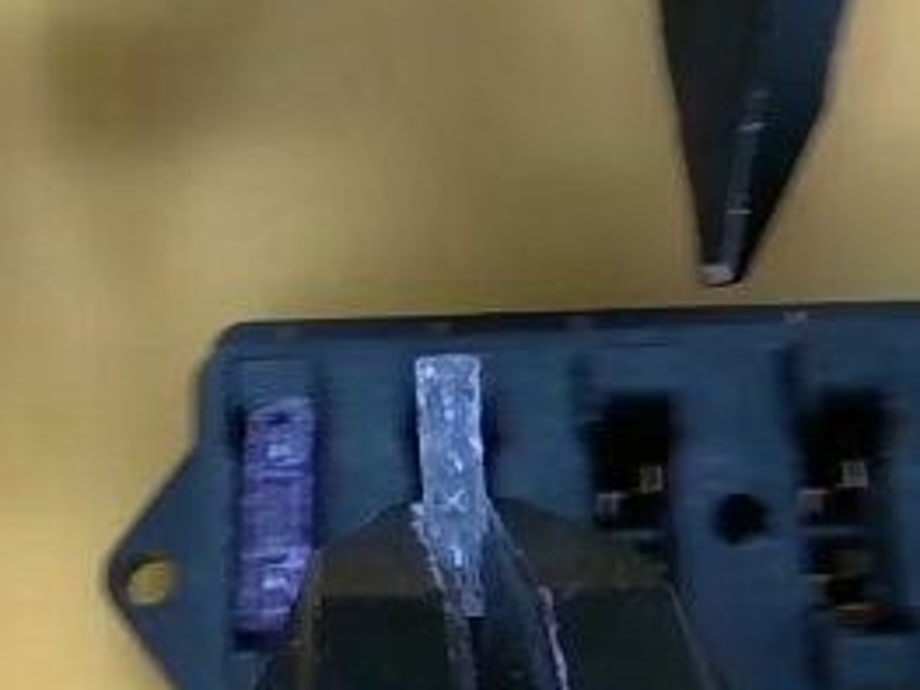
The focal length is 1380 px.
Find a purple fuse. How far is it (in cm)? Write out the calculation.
Pixel: (281, 429)
Edge pixels: (272, 636), (279, 401)
Size in the image = √((279 − 272)² + (636 − 401)²) = 235 px
Physical size ≈ 1.9 cm
Depth = focal length × physical size / size in the image = 1380 × 1.9 / 235 = 11.2 cm
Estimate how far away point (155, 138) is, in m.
0.15
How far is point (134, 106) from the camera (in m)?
0.15
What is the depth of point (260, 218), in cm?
14.8
